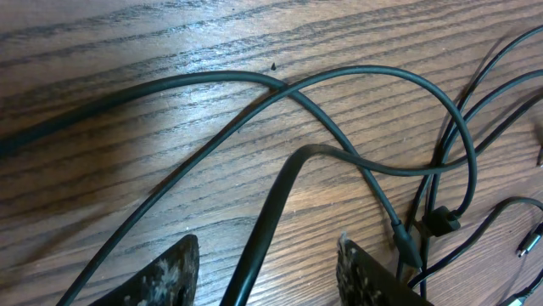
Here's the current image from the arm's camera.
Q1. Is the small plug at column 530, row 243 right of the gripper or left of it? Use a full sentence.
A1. To center on the small plug at column 530, row 243, the arm must translate right.

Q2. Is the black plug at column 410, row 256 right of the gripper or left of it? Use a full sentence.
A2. To center on the black plug at column 410, row 256, the arm must translate right.

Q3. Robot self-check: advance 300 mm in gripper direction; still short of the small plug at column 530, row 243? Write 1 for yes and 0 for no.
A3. 0

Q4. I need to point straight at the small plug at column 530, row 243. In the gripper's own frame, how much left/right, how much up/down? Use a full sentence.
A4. In the gripper frame, pointing the fingers straight at the small plug at column 530, row 243 calls for a shift of 0.261 m right and 0.131 m down.

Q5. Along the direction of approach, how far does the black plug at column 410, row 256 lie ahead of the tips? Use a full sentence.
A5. Moving straight along its axis, the tool tip reaches the level of the black plug at column 410, row 256 after 0.058 m.

